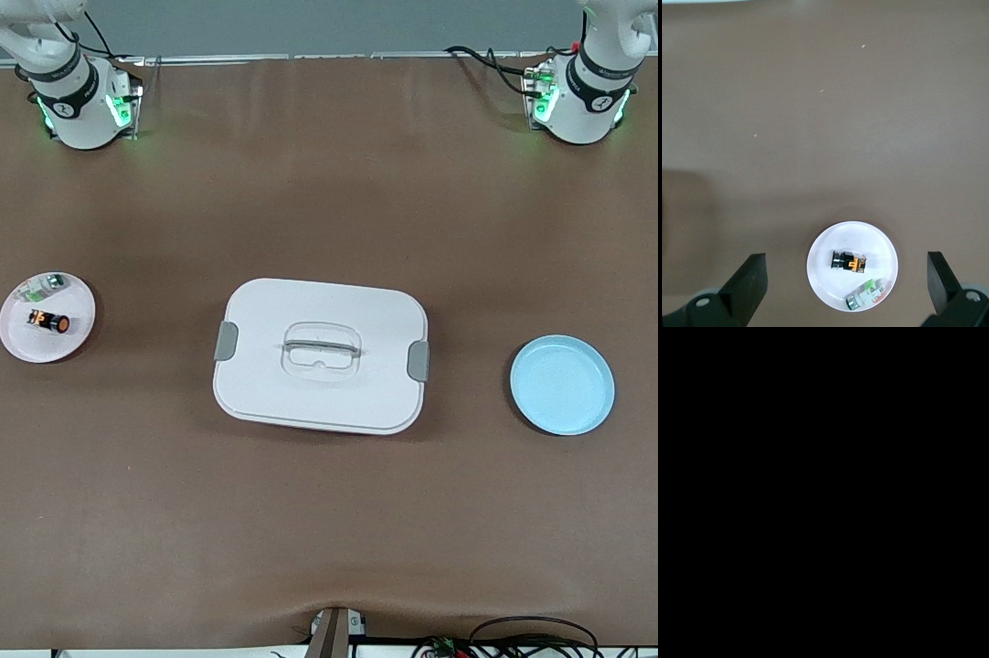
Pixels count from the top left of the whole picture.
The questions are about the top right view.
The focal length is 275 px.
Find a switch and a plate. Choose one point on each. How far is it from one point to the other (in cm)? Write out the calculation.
Switch: at (864, 296), depth: about 53.5 cm
Plate: at (822, 243), depth: about 56.3 cm
Offset in the image plane: about 13.1 cm
Depth offset = 56.3 - 53.5 = 2.8 cm
Distance = sqrt(offset in the image plane^2 + depth offset^2) = sqrt(13.1^2 + 2.8^2) = 13.4 cm
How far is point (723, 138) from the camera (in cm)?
56.8
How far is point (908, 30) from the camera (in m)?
0.58
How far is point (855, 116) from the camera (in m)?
0.57
